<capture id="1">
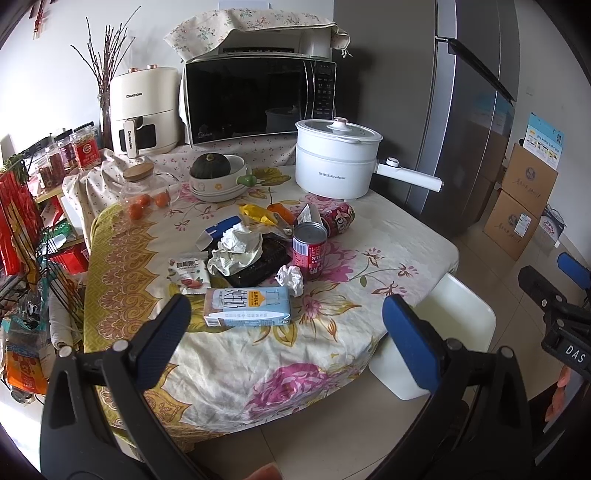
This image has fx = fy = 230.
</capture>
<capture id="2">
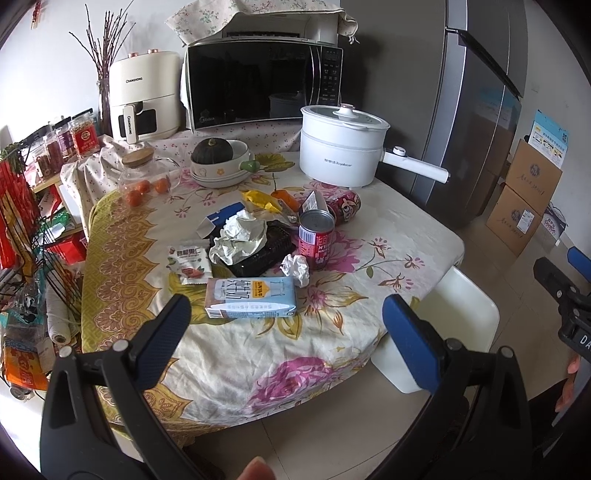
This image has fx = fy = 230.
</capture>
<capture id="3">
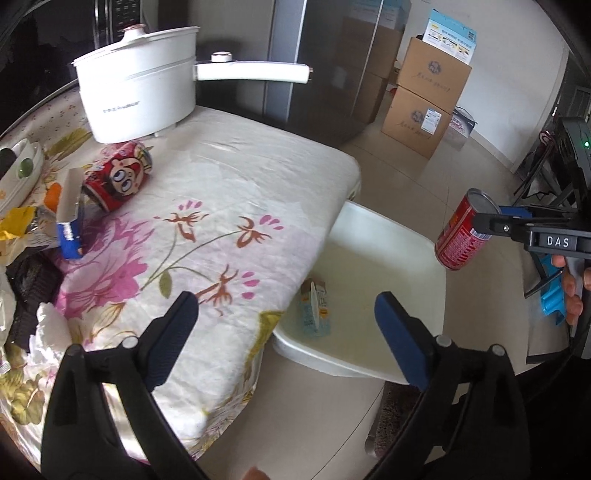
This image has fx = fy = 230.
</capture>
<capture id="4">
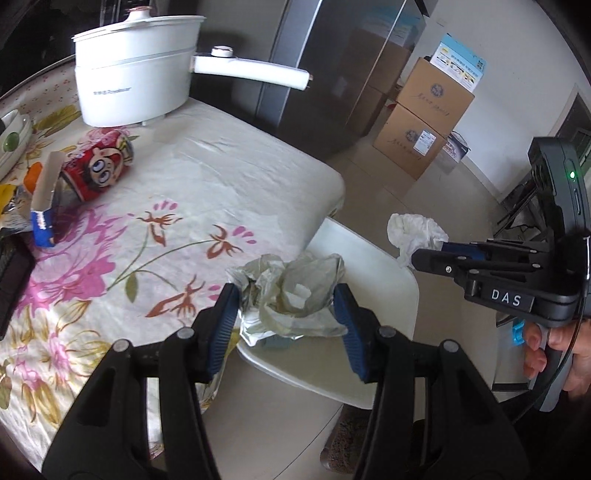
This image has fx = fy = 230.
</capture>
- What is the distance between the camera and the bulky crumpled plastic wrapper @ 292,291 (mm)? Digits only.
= 119
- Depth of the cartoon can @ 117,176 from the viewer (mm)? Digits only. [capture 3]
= 193
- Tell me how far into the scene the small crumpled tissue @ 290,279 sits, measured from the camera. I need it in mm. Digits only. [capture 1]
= 328
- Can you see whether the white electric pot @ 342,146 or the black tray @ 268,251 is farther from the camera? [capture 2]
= white electric pot
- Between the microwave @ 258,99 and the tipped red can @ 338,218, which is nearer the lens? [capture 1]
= tipped red can
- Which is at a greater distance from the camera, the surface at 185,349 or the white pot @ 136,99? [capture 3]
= white pot @ 136,99
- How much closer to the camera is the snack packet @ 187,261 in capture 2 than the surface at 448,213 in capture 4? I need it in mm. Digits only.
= 671
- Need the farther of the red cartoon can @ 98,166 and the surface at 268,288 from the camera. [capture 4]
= red cartoon can @ 98,166
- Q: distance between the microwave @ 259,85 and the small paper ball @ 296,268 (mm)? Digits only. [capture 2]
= 503
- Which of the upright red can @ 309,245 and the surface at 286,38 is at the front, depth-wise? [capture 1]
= upright red can @ 309,245
